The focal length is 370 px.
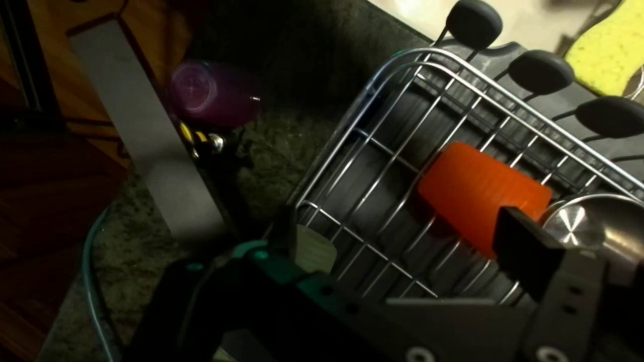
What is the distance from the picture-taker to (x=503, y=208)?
15.3 cm

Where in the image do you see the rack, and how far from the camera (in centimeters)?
(362,201), 38.5 centimeters

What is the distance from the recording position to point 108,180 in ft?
4.15

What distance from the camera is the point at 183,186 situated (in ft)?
0.76

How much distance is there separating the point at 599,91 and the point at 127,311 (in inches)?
25.68

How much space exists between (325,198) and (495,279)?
0.19 metres

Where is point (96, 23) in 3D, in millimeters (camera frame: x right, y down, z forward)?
(-143, -100, 231)

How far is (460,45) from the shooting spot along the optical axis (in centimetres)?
35.8

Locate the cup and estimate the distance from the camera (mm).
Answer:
[475,191], 291 mm

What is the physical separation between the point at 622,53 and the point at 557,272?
427 millimetres

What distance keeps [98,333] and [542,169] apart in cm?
55.7

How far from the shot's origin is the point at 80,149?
130.1 centimetres

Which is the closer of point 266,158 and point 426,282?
point 426,282

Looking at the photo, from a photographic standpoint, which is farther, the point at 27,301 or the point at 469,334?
the point at 27,301

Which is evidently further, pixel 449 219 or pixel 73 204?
pixel 73 204

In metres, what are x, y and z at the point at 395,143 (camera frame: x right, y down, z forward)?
(0.071, -0.040, 0.371)

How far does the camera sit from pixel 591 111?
0.27 m

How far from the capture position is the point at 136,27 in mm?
1384

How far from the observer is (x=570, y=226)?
30.6 cm
